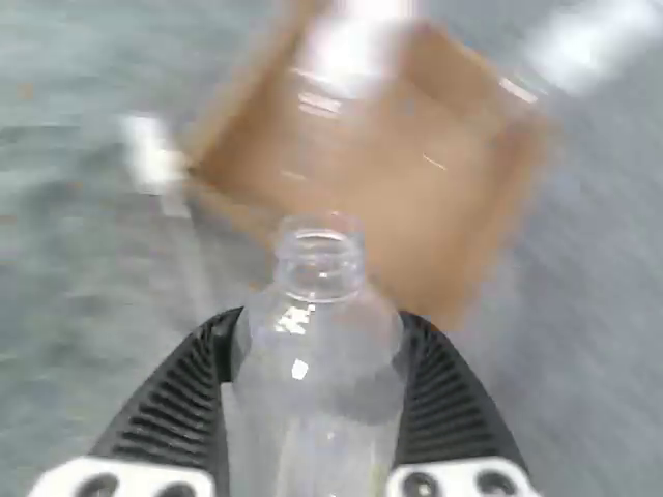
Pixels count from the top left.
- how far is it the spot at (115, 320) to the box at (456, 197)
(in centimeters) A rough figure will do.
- 22 centimetres
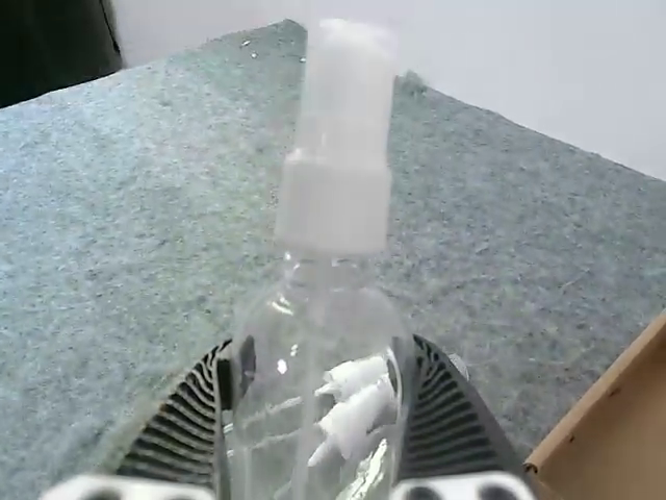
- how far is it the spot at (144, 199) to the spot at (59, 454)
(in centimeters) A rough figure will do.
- 18 centimetres
